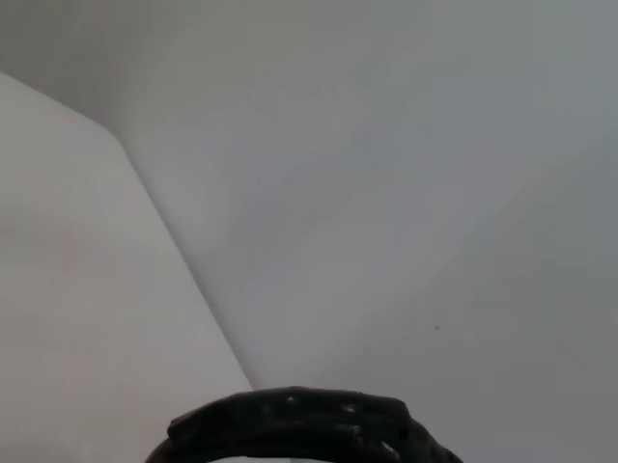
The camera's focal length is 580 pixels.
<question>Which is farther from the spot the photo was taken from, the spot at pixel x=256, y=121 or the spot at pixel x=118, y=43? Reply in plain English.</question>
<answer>Between the spot at pixel x=256, y=121 and the spot at pixel x=118, y=43, the more distant from the lens is the spot at pixel x=118, y=43.</answer>
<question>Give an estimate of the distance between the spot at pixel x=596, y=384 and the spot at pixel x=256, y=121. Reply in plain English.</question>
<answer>From the spot at pixel x=596, y=384 to the spot at pixel x=256, y=121 it is 38.5 cm.</answer>
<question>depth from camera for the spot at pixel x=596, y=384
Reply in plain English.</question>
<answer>The range from the camera to the spot at pixel x=596, y=384 is 37.2 cm.</answer>
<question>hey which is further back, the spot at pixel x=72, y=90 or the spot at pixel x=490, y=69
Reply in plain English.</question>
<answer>Checking the spot at pixel x=72, y=90 against the spot at pixel x=490, y=69, the farther from the camera turns out to be the spot at pixel x=72, y=90.</answer>
